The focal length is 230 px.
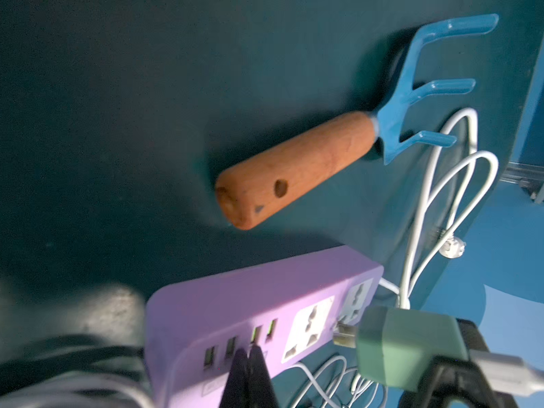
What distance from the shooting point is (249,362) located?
7.8cm

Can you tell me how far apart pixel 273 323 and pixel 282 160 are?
0.225 ft

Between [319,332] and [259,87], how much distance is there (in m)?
0.125

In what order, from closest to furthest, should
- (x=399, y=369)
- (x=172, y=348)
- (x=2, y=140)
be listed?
(x=2, y=140) < (x=172, y=348) < (x=399, y=369)

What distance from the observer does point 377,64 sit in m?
0.132

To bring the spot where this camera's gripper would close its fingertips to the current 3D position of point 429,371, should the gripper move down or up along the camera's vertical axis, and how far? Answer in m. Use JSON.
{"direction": "down", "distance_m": 0.020}

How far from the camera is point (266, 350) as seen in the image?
0.332 ft

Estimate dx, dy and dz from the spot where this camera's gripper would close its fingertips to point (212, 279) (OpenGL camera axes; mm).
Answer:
(-18, 24, -11)

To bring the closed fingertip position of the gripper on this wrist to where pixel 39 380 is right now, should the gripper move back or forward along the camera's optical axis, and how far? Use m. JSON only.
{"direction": "back", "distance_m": 0.023}

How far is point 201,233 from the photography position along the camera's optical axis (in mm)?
93

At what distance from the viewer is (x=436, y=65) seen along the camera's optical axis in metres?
0.175

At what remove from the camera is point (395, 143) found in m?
0.159

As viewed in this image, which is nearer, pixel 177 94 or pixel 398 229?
pixel 177 94

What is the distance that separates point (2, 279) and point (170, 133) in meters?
0.062

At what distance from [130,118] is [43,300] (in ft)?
0.195

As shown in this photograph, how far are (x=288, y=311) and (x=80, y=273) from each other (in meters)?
0.084

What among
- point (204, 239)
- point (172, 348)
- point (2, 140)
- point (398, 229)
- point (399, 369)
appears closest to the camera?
point (2, 140)

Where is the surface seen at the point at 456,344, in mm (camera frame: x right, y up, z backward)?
(92, -66, -120)

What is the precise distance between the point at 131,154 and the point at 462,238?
698 mm

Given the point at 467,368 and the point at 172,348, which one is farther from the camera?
the point at 467,368

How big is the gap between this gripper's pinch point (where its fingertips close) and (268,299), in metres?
0.021

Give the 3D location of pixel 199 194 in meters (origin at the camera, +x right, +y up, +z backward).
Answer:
(-0.029, 0.003, -0.087)

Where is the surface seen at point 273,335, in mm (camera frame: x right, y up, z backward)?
(0, -57, -102)

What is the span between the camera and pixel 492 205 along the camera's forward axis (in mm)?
583

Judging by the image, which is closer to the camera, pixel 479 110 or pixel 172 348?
pixel 172 348

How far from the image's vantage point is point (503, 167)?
51.4cm

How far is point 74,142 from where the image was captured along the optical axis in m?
0.058
